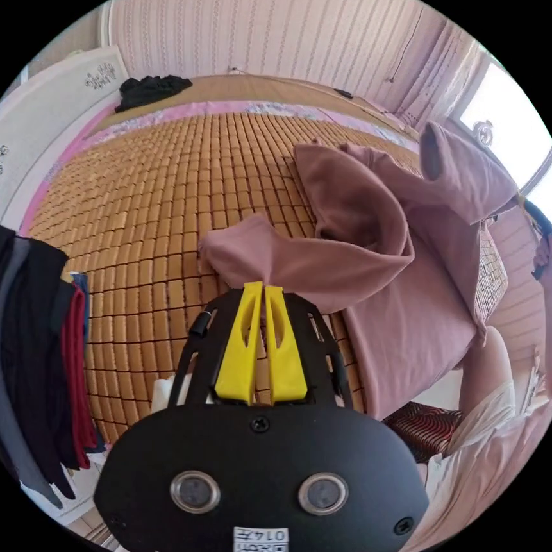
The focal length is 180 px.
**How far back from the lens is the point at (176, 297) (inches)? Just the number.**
9.6

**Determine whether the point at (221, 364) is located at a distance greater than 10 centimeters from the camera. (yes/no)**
No

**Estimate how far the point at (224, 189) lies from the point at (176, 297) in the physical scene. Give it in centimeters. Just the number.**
23.6

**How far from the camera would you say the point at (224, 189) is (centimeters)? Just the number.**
34.1

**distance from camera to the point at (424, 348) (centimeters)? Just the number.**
28.5

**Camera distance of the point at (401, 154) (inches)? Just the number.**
26.7

